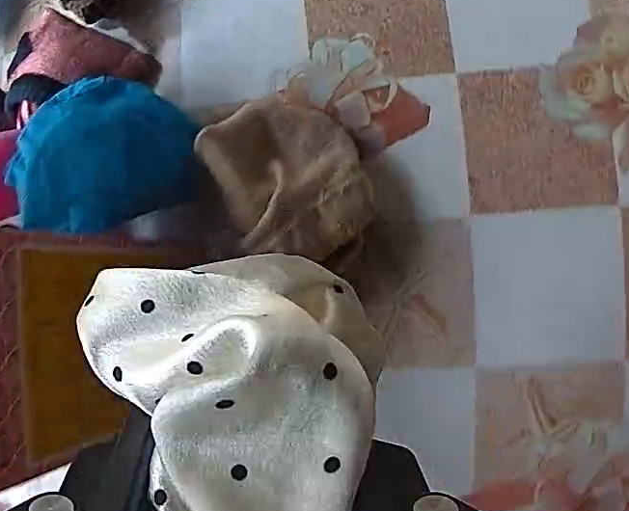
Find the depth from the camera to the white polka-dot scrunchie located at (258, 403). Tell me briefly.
8.7 cm or so.
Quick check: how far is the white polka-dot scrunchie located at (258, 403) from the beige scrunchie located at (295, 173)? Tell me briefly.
That's roughly 15.4 cm.
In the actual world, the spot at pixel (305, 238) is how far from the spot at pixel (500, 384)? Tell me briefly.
roughly 10.4 cm
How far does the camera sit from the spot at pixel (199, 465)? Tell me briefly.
8.3 cm or so.
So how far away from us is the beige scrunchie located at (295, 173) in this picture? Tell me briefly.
Depth: 23.2 cm.
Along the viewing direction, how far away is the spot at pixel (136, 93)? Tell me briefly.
Approximately 24.2 cm.
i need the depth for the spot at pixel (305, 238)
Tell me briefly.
The spot at pixel (305, 238) sits about 22.7 cm away.
